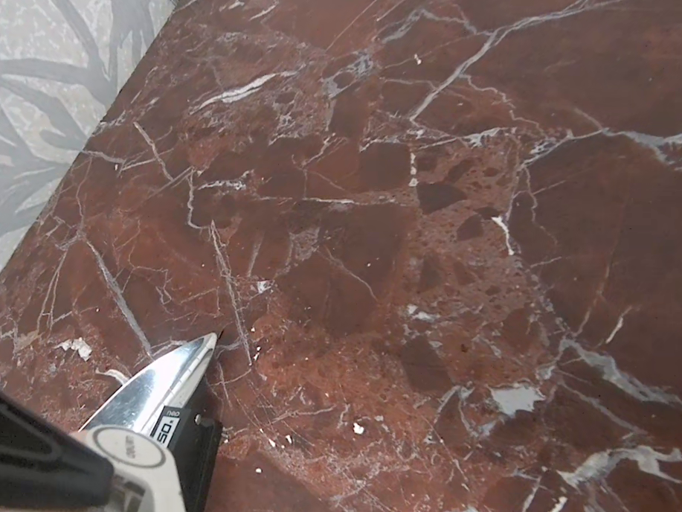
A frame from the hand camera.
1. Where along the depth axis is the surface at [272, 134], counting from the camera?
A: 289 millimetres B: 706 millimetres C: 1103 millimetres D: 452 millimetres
D
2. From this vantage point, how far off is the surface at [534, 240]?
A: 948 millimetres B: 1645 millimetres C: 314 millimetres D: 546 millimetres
C
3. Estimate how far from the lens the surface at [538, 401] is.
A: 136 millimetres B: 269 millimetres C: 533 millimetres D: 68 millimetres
B
